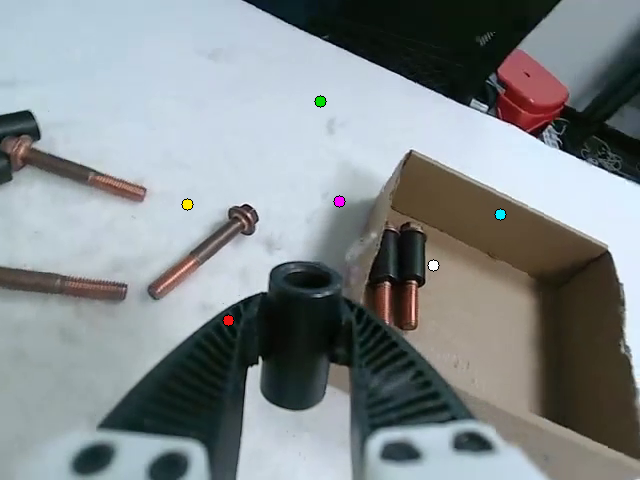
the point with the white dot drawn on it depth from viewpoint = 30cm.
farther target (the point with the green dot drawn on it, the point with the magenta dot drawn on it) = The point with the green dot drawn on it.
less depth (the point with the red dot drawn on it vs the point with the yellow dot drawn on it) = The point with the red dot drawn on it.
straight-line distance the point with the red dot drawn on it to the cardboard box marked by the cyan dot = 23cm.
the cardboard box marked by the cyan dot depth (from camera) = 29cm.
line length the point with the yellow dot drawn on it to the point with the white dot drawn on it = 16cm.
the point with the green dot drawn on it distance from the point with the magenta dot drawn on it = 11cm.
